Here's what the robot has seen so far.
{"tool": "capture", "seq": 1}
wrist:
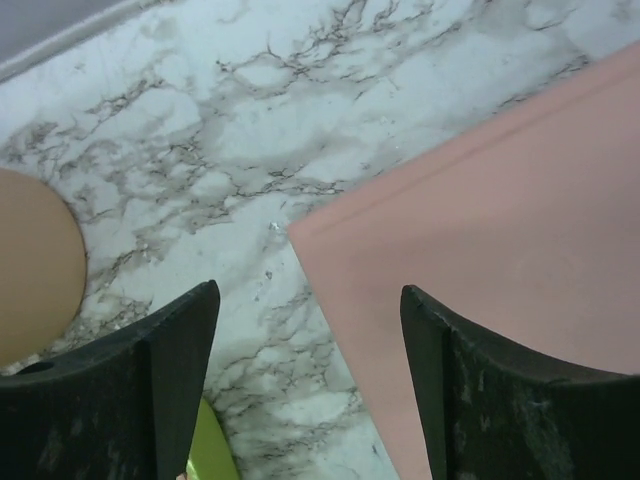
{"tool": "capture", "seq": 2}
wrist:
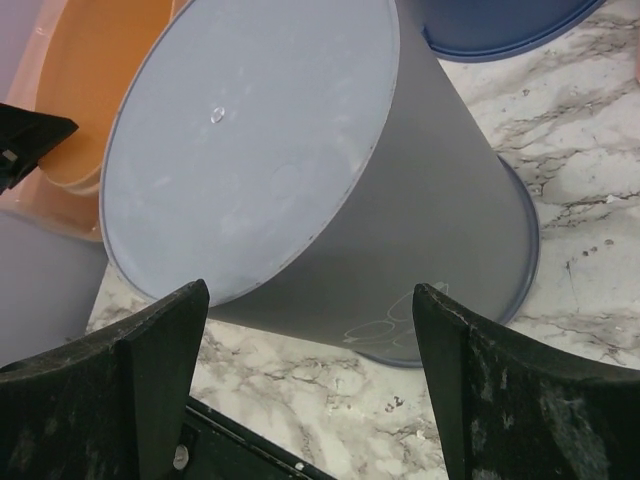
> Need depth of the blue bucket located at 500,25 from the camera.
I'd estimate 38.1 centimetres.
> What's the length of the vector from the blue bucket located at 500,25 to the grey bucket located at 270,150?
I get 33.9 centimetres.
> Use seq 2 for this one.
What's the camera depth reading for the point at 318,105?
15.9 centimetres from the camera.
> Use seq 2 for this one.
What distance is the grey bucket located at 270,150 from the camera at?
I'd estimate 16.7 centimetres.
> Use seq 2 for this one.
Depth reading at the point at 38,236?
Roughly 65.3 centimetres.
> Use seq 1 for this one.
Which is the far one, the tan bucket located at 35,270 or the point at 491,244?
The tan bucket located at 35,270.
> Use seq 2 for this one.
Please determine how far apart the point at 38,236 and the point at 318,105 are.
68.9 centimetres
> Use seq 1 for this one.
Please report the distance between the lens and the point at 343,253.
It's 25.3 centimetres away.
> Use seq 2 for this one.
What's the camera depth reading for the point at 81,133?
I'd say 40.7 centimetres.
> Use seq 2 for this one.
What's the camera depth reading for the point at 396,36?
Estimated at 14.6 centimetres.
